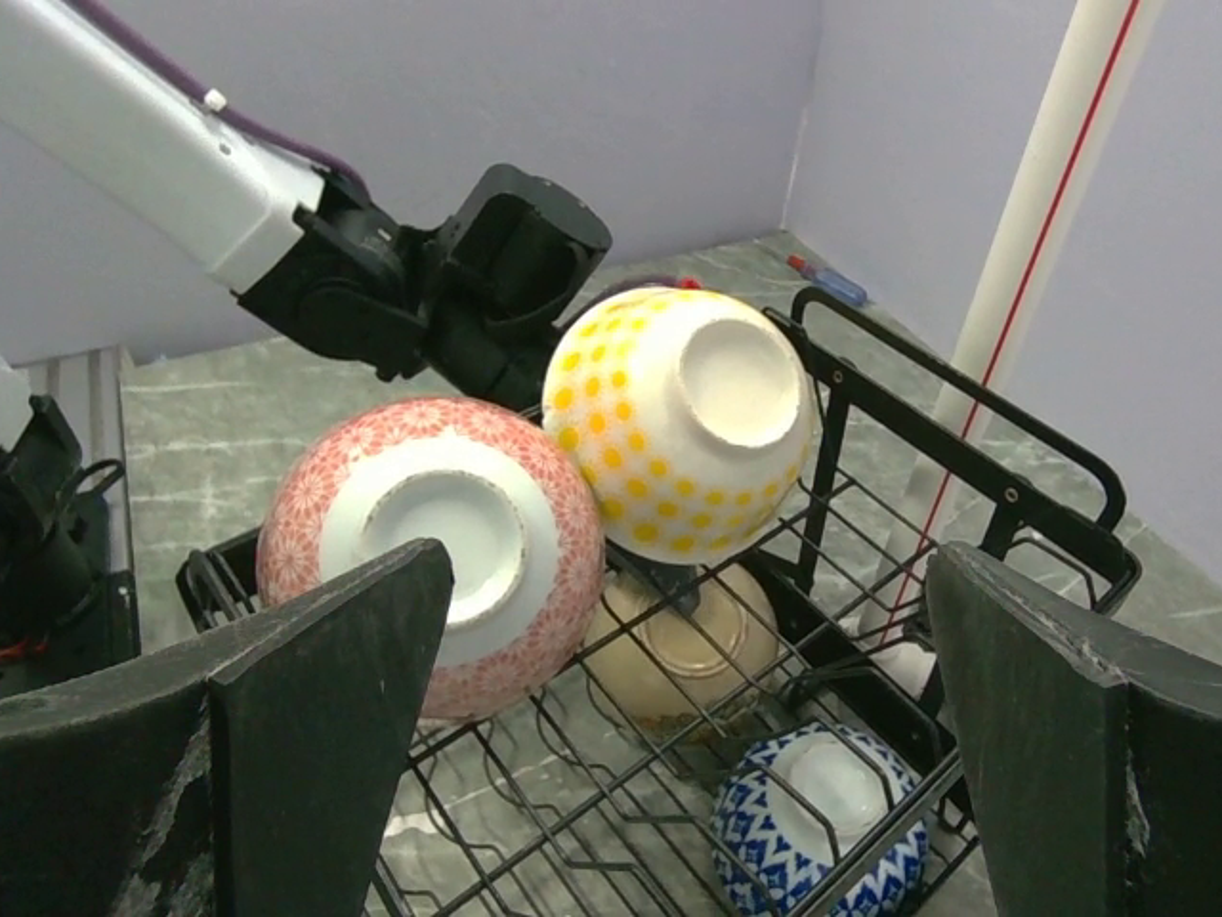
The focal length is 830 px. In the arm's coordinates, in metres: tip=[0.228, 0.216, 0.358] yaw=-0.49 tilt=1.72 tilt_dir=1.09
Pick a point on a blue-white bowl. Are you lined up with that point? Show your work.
Blue-white bowl: pixel (814, 824)
Where the gripper would land if lowered straight down: below the image
Offset right in the image ≈ 0.075 m
Offset up in the image ≈ 0.080 m
Image right, in the arm's axes = (cos(yaw), sin(yaw)) = (cos(-0.49), sin(-0.49)) = (0.882, -0.471)
Image up, in the arm's axes = (-sin(yaw), cos(yaw)) = (0.471, 0.882)
Move = offset right · image right + offset up · image up = 0.075 · (0.882, -0.471) + 0.080 · (0.471, 0.882) = (0.104, 0.035) m
New position = tip + move = (0.228, 0.216) + (0.104, 0.035) = (0.332, 0.251) m
Distance to move = √(0.104² + 0.035²) = 0.110 m
Lined up (within 0.02 m)? 0.110 ≥ 0.02, so no
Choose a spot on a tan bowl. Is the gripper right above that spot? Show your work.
Tan bowl: pixel (678, 652)
Where the gripper would land if lowered straight down: below the image
Offset right in the image ≈ 0.006 m
Offset up in the image ≈ 0.148 m
Image right, in the arm's axes = (cos(yaw), sin(yaw)) = (cos(-0.49), sin(-0.49)) = (0.882, -0.471)
Image up, in the arm's axes = (-sin(yaw), cos(yaw)) = (0.471, 0.882)
Move = offset right · image right + offset up · image up = 0.006 · (0.882, -0.471) + 0.148 · (0.471, 0.882) = (0.075, 0.128) m
New position = tip + move = (0.228, 0.216) + (0.075, 0.128) = (0.303, 0.344) m
Distance to move = √(0.075² + 0.128²) = 0.148 m
Lined up (within 0.02 m)? 0.148 ≥ 0.02, so no
